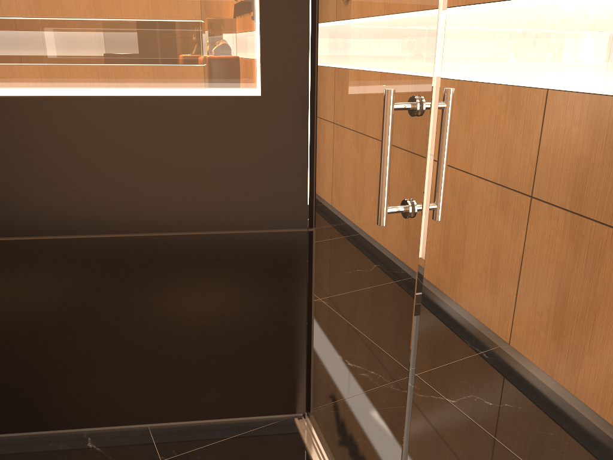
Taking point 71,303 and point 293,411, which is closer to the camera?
point 71,303

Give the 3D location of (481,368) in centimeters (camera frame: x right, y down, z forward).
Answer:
(94, 74, 285)

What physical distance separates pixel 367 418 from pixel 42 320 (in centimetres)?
134

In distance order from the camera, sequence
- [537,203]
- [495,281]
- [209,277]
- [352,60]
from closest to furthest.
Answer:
[352,60] → [209,277] → [537,203] → [495,281]

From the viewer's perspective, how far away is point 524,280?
2.72m

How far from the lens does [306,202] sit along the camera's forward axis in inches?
81.9

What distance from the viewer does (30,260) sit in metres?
2.03

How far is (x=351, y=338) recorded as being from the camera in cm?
175

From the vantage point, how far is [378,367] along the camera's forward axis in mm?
1551

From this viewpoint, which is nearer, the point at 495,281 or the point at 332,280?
the point at 332,280

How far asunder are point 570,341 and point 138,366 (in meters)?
1.94

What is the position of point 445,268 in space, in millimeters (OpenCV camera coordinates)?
(902, 250, 3439)

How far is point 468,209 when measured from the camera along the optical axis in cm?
314

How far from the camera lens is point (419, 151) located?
1.21m

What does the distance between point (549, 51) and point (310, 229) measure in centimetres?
141

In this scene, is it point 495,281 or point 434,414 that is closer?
point 434,414

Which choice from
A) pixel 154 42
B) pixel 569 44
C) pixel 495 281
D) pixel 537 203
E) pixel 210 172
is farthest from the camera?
pixel 495 281

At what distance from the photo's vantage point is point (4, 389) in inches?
86.2

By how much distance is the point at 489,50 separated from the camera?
2829mm

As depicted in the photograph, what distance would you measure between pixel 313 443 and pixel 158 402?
69 cm

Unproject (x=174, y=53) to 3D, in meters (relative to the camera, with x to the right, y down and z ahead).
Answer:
(-0.46, -0.62, 1.85)

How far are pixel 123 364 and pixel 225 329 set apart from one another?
0.45 meters

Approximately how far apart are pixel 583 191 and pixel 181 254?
1.73m
